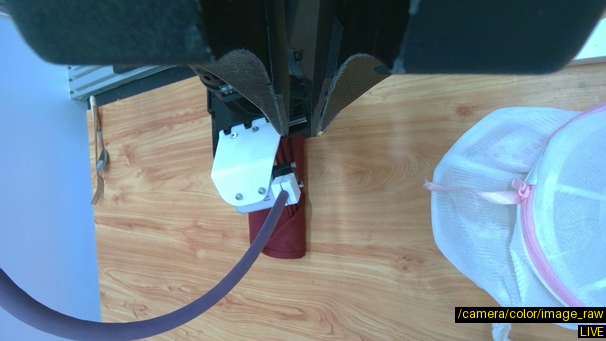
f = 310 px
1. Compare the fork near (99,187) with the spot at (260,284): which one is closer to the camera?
The spot at (260,284)
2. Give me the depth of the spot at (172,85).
53.4 centimeters
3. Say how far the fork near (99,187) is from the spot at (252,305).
46.3 centimeters
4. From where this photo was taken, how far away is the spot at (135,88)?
59.4 centimeters
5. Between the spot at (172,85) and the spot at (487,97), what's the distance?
47.4 centimeters
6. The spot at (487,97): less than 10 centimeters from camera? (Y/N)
N
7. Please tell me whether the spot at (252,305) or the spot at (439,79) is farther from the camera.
The spot at (252,305)
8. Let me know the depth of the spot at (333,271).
38.6 centimeters
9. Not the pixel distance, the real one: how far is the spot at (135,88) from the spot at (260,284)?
44.1 centimeters
